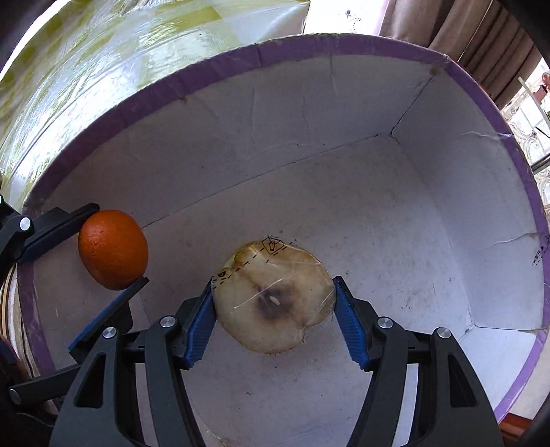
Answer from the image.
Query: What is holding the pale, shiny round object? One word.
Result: Gripper
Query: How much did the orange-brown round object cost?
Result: I can't tell its price from the photo.
Query: I want to know how far the spot at pixel 318,378 is from the camera.
Result: 13.7 cm
Query: Tell me how far into the scene the spot at pixel 158,190 sits, measured from the camera.
Result: 12.6 cm
Query: Estimate the camera's range to the plastic-wrapped cut fruit at 273,297.
Result: 9.5 cm
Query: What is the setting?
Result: Indoors, above an open container
Query: camera to the spot at pixel 183,332 distance pls
Result: 7.0 cm
